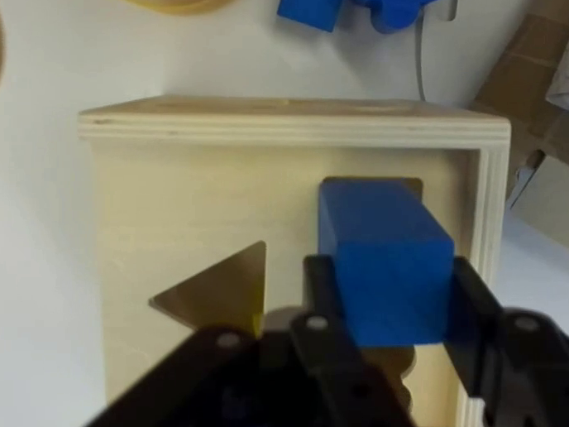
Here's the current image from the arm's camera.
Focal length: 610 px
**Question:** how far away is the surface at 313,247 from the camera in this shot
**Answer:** 21.7 cm.

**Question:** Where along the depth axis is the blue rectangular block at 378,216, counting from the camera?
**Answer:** 17.1 cm.

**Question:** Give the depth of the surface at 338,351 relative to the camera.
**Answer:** 11.6 cm.

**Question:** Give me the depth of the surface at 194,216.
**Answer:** 20.9 cm.

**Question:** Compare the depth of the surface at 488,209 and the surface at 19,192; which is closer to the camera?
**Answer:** The surface at 488,209.

